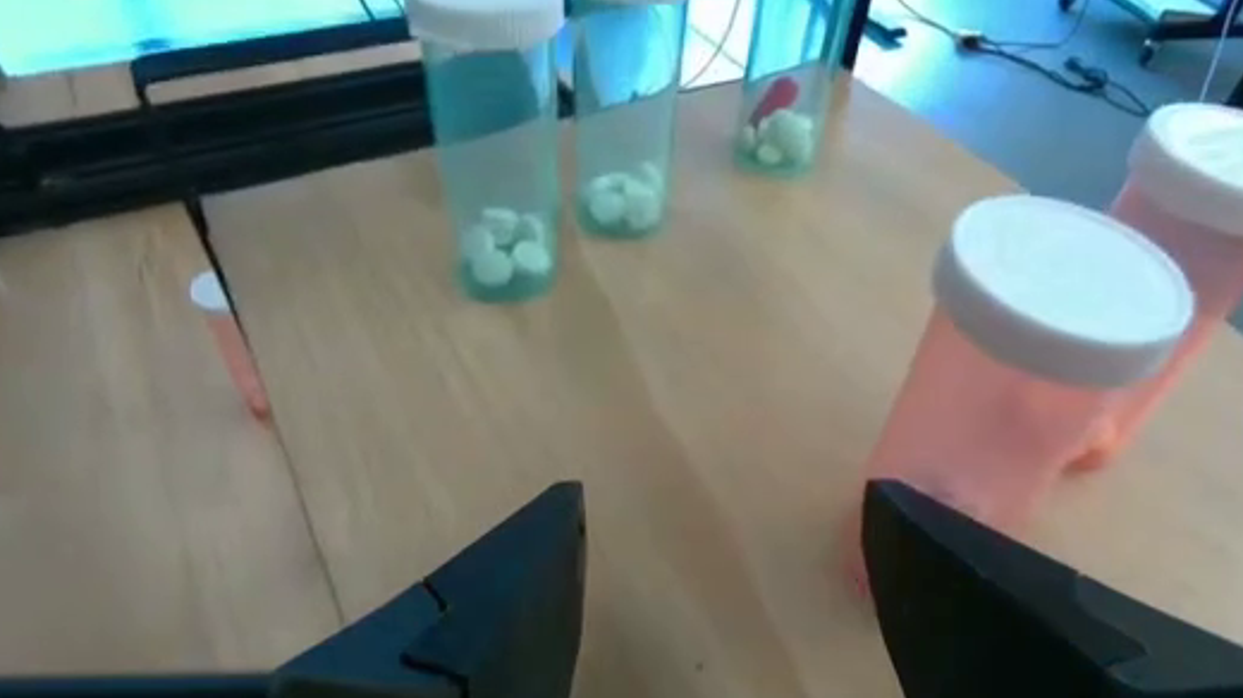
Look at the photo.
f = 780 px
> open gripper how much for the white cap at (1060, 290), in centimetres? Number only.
2.5
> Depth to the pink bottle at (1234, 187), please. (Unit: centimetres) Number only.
10.2
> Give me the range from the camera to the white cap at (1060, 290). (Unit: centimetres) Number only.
8.2
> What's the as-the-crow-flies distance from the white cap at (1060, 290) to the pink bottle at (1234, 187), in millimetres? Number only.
42
